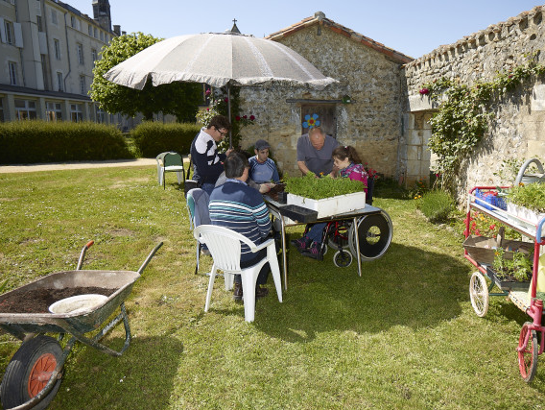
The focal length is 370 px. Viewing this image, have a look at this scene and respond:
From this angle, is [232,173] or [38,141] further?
[38,141]

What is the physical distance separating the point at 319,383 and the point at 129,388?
1.46m

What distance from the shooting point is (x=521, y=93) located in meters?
5.27

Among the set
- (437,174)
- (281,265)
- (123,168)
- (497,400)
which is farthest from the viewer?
(123,168)

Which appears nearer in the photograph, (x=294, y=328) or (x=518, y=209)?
(x=518, y=209)

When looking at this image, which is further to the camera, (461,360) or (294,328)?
(294,328)

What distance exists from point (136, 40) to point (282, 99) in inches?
565

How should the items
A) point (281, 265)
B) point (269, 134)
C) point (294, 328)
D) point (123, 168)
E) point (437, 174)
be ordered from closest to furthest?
point (294, 328), point (281, 265), point (437, 174), point (269, 134), point (123, 168)

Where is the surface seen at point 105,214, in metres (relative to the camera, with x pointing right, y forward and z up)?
(-3.35, 7.91, -0.17)

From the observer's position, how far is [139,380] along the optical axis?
316 cm

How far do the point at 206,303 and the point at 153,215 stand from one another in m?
4.23

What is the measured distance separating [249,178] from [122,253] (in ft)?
7.24

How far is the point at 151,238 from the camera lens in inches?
254

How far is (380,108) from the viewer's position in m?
10.2

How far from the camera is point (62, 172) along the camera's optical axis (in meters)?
13.7

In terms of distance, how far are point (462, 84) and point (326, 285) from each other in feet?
16.4

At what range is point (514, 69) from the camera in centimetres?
519

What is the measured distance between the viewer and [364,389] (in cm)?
290

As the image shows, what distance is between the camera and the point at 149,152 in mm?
18730

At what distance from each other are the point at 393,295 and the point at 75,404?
317 cm

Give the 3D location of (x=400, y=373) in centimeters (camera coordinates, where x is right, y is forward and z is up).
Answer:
(104, 304, -136)

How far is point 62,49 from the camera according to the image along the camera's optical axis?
29.9 meters

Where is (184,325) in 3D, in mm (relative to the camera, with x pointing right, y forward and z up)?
(-859, 3904, -1195)
